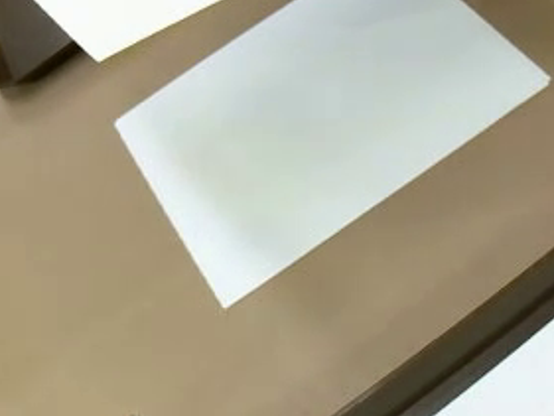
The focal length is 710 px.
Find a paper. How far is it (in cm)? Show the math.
Location: (373, 75)
Edges: (169, 216), (470, 10)
Size in the image = sqrt((470 - 169)^2 + (216 - 10)^2) = 365 px
Real size ≈ 29.6 cm
Depth = focal length * real size / size in the image = 710 * 29.6 / 365 = 57.6 cm
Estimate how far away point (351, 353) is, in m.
0.464
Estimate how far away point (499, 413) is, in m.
0.422
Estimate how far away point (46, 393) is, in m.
0.495
